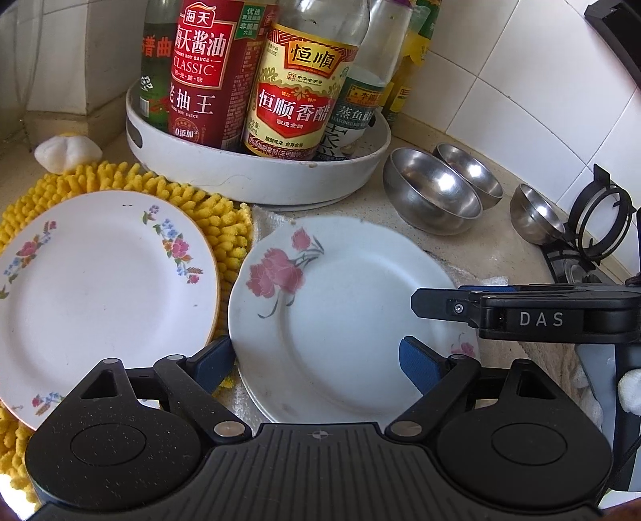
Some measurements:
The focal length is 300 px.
Measure the straight-line distance from the point at (405,227) to the point at (184,384).
A. 0.560 meters
B. 0.273 meters
C. 0.133 meters
B
Please tell me the depth of the gold-rimmed plate at (99,289) as seen from the camera.
A. 0.314 meters
B. 0.146 meters
C. 0.214 meters
D. 0.100 meters
B
Where along the depth axis is the yellow mat at (225,225), counting from the camera?
A. 0.335 meters
B. 0.207 meters
B
Which one is closer to the lens, the point at (295,402) or the point at (415,240), in this image?
A. the point at (415,240)
B. the point at (295,402)
B
How much is the distance from the yellow mat at (225,225) to the gold-rimmed plate at (99,289)?
A. 0.195 meters
B. 0.100 meters
B
What's the camera depth reading for the point at (426,229)?
A. 0.280 meters
B. 0.179 meters
C. 0.683 meters
D. 0.437 meters
A
Give me the range from the camera to the point at (95,267).
A. 0.152 meters
B. 0.284 meters
A
